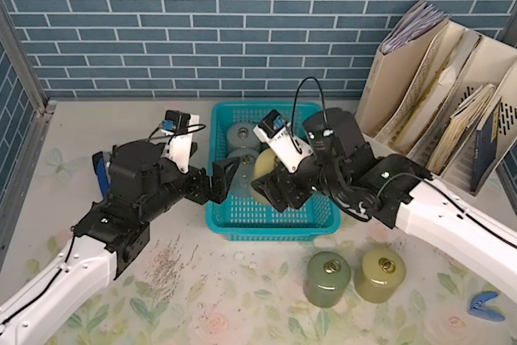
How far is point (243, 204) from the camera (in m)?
1.035
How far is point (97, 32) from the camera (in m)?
1.108
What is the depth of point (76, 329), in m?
0.855
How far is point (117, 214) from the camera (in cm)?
63.3
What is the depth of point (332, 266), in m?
0.837
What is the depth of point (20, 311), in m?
0.467
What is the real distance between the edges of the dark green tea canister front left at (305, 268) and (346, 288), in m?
0.083
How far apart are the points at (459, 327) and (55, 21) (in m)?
1.081
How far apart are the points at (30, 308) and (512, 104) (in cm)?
105.1
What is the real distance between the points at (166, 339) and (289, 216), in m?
0.358
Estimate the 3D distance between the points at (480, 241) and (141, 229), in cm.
41.1
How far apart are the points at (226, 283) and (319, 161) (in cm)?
41.5
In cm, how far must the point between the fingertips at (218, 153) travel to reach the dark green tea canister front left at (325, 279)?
30.7
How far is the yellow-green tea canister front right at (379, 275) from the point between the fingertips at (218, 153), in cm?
37.3
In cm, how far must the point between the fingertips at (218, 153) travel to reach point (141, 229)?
22.5
